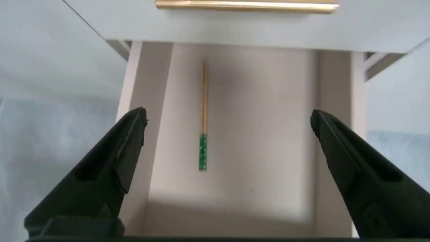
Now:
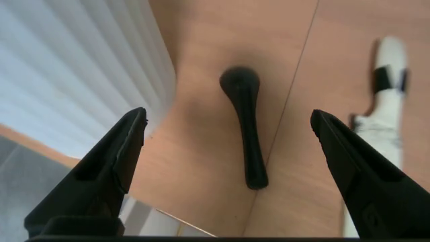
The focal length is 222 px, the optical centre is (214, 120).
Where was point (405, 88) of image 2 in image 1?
out of view
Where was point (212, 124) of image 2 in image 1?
out of view
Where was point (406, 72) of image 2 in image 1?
out of view
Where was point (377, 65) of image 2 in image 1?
out of view
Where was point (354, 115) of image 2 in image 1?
out of view
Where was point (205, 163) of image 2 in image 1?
out of view
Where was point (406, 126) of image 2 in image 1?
out of view
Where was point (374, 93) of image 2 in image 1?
out of view
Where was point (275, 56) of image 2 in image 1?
out of view
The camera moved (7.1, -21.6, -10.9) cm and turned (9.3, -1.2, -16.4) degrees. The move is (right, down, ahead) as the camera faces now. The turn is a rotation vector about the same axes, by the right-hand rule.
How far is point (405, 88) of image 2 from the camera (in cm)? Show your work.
Match in image 1: out of view, so can't triangulate
Depth ≈ 25.2 cm
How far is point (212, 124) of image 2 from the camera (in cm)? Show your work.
Match in image 1: out of view, so can't triangulate
Depth ≈ 24.0 cm
